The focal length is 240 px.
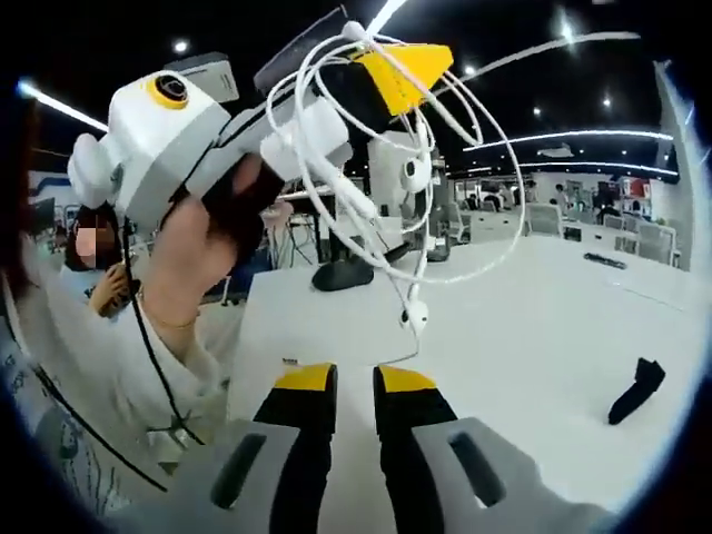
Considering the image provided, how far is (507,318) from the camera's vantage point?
8.76 inches

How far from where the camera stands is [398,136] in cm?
427.7

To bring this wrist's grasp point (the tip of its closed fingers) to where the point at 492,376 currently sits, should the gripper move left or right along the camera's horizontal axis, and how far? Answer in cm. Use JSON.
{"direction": "right", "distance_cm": 9.4}

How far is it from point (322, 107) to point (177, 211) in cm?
8.7

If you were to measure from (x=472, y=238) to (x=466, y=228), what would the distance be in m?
0.259

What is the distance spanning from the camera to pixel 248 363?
7.15 inches

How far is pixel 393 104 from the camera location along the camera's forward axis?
0.243 ft

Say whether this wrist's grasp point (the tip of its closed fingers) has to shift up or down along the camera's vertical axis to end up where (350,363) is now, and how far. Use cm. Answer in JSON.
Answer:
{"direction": "down", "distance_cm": 2.6}

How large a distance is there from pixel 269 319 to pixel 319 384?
20.1 centimetres

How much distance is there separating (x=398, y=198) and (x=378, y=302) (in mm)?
4333

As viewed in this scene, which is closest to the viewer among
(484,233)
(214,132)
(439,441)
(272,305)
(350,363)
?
(439,441)

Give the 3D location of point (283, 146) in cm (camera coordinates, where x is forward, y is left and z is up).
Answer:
(7.0, 2.4, 4.1)

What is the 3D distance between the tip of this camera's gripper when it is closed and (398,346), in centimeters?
8.2

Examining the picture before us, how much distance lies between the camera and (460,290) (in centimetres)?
31.9

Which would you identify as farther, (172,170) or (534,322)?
(534,322)

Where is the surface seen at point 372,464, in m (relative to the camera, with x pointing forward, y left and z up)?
(0.090, -0.009, -0.104)

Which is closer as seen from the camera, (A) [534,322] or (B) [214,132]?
(B) [214,132]

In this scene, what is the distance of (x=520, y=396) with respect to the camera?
115 mm

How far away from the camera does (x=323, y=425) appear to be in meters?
0.061

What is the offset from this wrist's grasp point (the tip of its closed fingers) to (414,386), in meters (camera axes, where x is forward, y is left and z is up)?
(-0.043, -0.013, 0.006)

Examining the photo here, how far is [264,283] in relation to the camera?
16.24 inches

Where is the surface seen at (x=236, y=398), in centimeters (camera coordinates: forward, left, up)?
(13.7, 8.7, -9.8)

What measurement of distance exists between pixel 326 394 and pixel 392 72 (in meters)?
0.126

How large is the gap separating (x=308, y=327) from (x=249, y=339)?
0.066 m

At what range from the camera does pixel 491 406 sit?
0.378 feet

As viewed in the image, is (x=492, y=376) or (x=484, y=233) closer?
(x=492, y=376)

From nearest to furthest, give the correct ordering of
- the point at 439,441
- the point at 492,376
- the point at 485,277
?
the point at 439,441, the point at 492,376, the point at 485,277
